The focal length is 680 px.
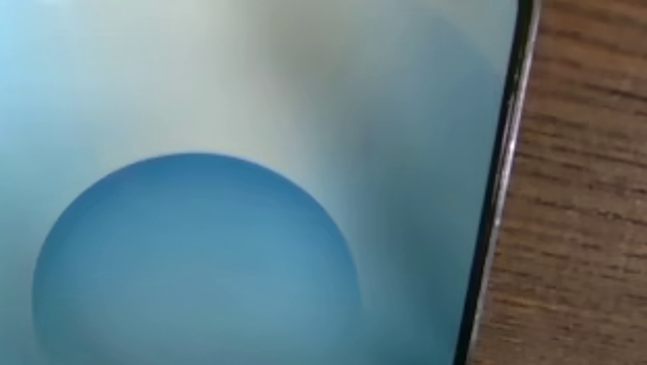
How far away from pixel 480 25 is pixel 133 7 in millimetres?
39

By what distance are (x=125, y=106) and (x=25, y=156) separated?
0.043 feet

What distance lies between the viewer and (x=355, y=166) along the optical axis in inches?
3.16

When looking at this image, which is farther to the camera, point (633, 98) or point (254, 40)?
point (633, 98)

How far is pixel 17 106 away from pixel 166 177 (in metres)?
0.019

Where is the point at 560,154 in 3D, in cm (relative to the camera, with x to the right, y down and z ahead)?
(3.0, -0.4, 9.4)

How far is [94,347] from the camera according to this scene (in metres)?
0.080

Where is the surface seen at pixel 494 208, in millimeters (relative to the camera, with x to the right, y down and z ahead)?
(21, 3, 90)

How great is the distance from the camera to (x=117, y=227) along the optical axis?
0.076m

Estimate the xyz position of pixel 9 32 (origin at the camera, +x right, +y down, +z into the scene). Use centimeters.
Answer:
(-3.4, -1.7, 6.9)

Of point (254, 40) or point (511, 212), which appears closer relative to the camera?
point (254, 40)

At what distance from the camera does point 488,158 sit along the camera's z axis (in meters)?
0.084

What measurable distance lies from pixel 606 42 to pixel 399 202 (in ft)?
0.109

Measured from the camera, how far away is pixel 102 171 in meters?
0.074

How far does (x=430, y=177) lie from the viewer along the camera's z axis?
8.3 cm

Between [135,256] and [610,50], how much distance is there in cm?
6.4

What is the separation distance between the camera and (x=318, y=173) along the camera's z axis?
0.080m

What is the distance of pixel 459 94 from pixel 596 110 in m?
0.022

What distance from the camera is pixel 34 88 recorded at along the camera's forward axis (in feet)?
0.231

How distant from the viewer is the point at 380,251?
8.4cm
